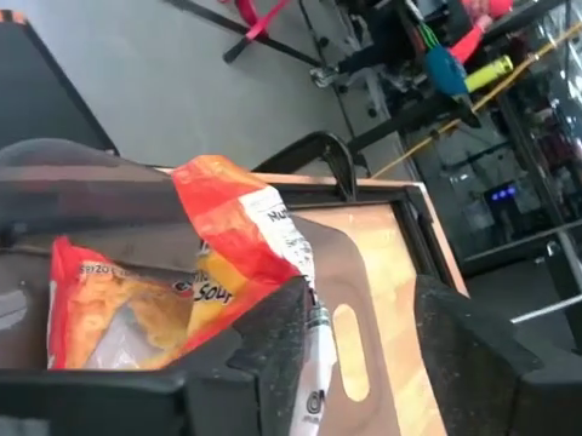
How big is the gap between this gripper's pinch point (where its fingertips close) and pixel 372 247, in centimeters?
37.0

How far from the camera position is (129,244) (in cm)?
20.9

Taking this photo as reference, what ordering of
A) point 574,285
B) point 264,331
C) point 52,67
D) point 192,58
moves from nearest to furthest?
point 264,331 < point 574,285 < point 52,67 < point 192,58

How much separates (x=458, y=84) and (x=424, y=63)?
0.608 ft

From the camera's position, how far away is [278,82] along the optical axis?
204.0 cm

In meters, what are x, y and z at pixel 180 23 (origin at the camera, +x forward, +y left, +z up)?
(1.644, 0.450, 0.796)

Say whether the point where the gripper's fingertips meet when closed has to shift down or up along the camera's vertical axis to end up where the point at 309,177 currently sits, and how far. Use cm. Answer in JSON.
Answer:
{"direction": "up", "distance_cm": 6.2}

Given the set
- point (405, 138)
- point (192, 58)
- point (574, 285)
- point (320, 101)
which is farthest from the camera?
point (405, 138)

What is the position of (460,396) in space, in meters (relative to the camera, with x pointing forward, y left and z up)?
(0.075, -0.034, -0.035)

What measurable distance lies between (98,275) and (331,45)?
2752 millimetres

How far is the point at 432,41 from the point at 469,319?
179.2 cm

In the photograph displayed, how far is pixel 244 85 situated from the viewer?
1811 millimetres

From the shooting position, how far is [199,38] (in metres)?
1.701

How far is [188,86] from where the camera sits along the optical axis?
1.529 metres

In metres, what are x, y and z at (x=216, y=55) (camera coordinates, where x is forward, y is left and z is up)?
(1.744, 0.321, 0.711)

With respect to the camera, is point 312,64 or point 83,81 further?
point 312,64

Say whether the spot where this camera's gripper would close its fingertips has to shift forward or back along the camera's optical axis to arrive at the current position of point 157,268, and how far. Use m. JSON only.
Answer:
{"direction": "forward", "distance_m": 0.112}

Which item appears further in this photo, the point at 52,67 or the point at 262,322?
the point at 52,67

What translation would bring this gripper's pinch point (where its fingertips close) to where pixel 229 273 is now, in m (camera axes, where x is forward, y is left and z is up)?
(0.013, 0.037, 0.003)

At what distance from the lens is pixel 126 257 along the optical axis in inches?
8.20

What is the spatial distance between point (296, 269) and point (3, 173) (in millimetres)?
112

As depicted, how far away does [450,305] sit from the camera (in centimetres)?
8.2

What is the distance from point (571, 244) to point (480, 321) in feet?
3.443

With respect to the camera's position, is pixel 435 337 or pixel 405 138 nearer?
pixel 435 337

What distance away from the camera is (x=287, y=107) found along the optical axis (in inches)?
79.57

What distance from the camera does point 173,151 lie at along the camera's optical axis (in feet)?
4.415

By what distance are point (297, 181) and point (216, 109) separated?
4.293 feet
